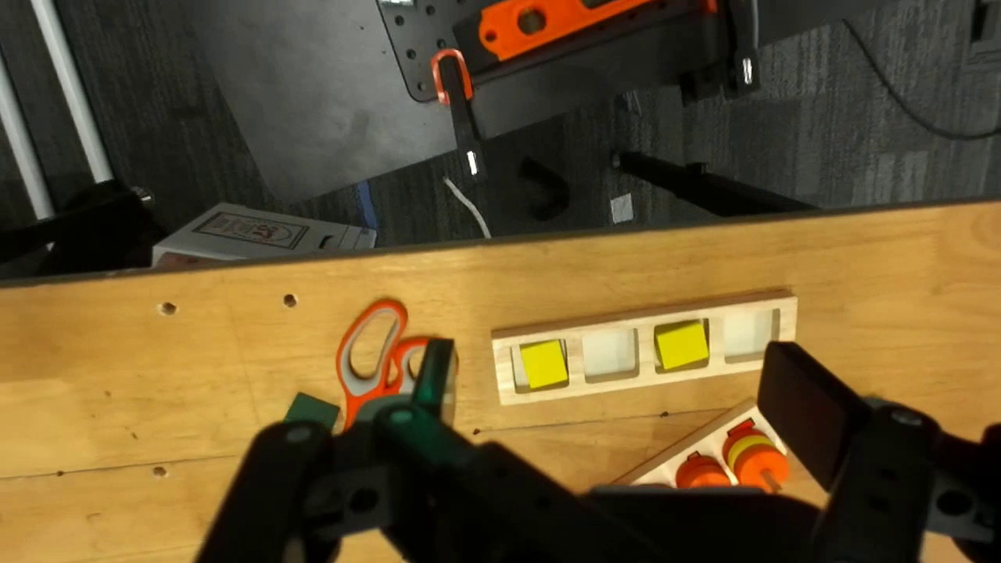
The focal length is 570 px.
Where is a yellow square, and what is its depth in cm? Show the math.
Location: (543, 362)
Opposite edges: (524, 368), (564, 358)
Apparent size = √((564 - 524)² + (368 - 358)²) = 41 px
Real size ≈ 2.8 cm
Depth = focal length × real size / apparent size = 570 × 2.8 / 41 = 38.9 cm
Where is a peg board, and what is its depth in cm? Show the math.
Location: (776, 302)
Opposite edges: (495, 369), (795, 326)
Apparent size = √((795 - 495)² + (369 - 326)²) = 303 px
Real size ≈ 21.2 cm
Depth = focal length × real size / apparent size = 570 × 21.2 / 303 = 39.9 cm
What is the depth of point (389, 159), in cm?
49.7
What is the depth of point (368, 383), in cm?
40.1
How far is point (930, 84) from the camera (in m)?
1.243
